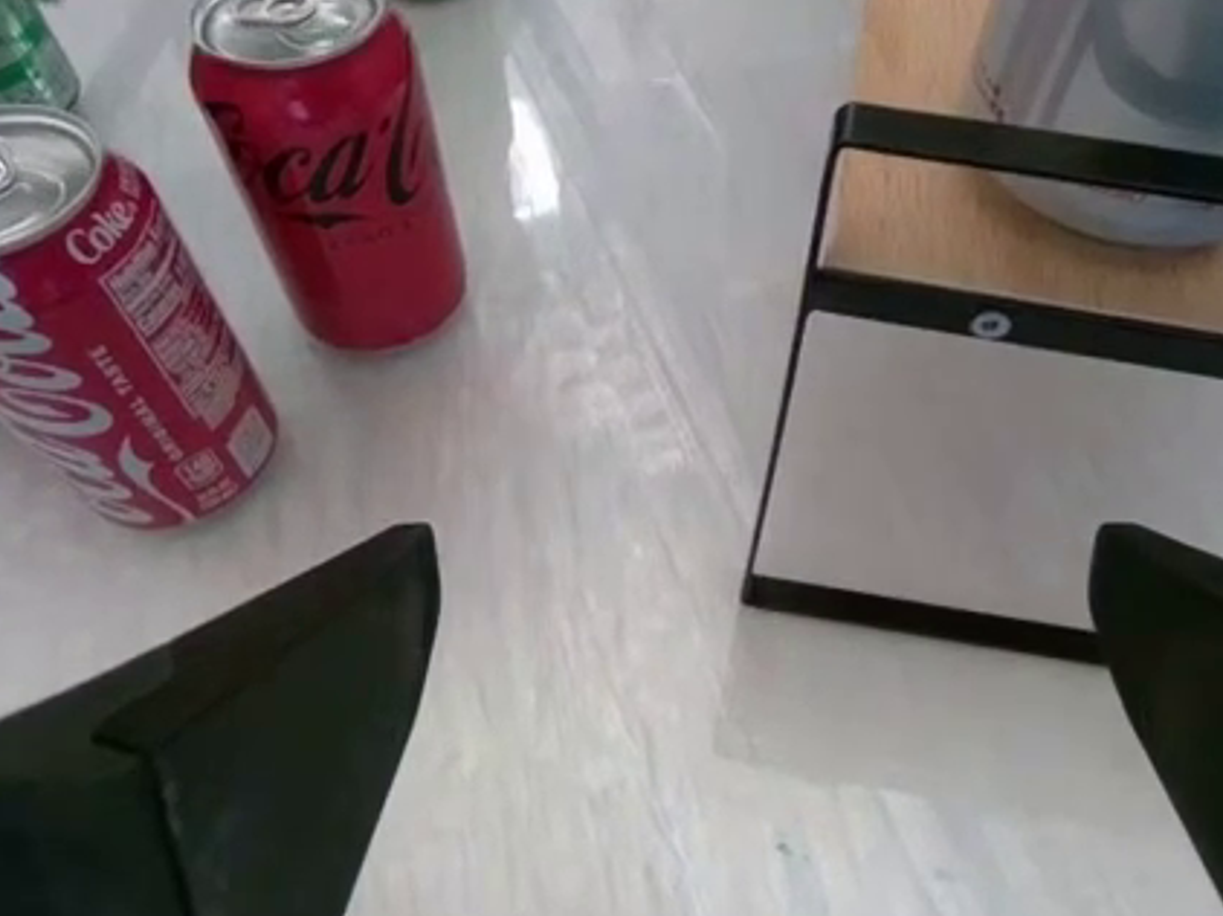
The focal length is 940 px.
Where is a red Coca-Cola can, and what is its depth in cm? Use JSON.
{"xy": [302, 50], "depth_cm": 25.5}
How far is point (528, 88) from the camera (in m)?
0.441
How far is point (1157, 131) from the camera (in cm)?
15.7
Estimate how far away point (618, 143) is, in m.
0.420
